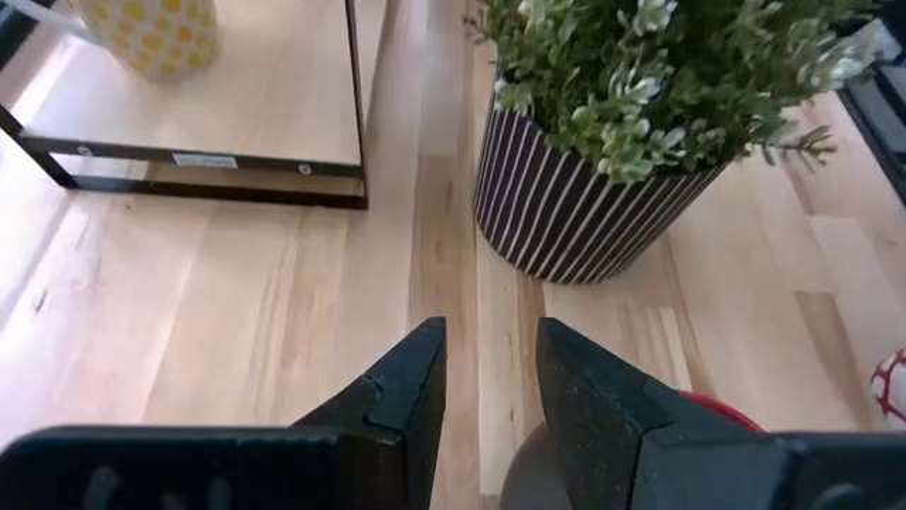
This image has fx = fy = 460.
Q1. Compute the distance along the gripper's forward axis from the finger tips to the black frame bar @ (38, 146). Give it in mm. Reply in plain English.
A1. Looking down the gripper's axis, the fingertips are behind the black frame bar @ (38, 146) by 179 mm.

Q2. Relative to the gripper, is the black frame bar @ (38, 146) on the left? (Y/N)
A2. Y

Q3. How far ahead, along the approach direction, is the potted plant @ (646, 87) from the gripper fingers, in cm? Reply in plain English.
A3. In the pointing direction, the distance still to close between the jaws and the potted plant @ (646, 87) is 8 cm.

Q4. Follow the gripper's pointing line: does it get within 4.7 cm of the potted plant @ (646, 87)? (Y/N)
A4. N

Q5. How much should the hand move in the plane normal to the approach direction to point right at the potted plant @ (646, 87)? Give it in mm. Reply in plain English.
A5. The in-plane displacement from the gripper axis to the potted plant @ (646, 87) amounts to 57 mm right and 57 mm up.

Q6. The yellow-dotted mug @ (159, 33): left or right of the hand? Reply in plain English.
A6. Horizontally, the yellow-dotted mug @ (159, 33) is offset from the gripper to the left.

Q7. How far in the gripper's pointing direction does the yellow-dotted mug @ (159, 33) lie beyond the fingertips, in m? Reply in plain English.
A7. Ignoring sideways offset, the yellow-dotted mug @ (159, 33) is ahead of the fingertips along the gripper's pointing direction by 0.21 m.

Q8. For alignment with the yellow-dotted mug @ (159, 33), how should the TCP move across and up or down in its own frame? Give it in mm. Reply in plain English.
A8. The alignment correction needed for the yellow-dotted mug @ (159, 33) in gripper coordinates is 189 mm left and 90 mm up.

